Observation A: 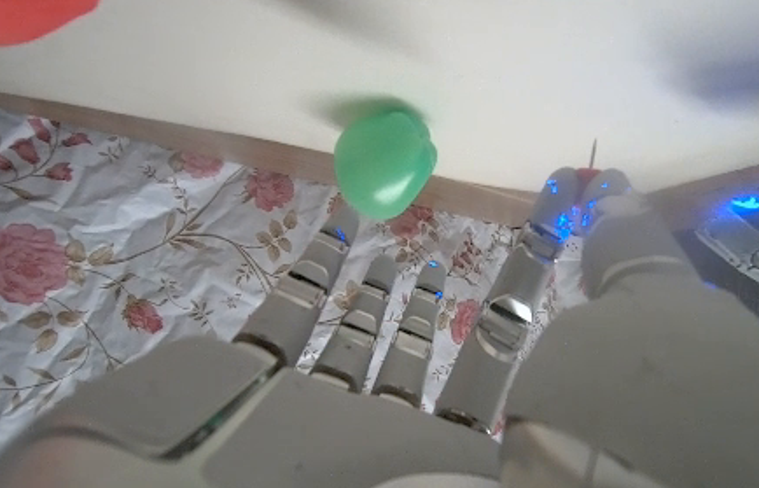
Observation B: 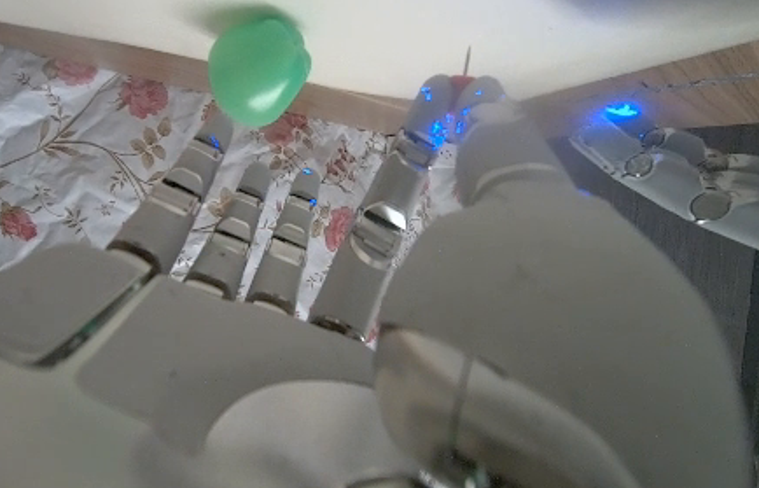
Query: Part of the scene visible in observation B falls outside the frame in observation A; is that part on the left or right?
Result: right
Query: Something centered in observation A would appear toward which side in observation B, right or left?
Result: left
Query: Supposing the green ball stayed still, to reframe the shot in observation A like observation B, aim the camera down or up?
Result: down
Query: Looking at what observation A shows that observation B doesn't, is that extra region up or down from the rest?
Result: up
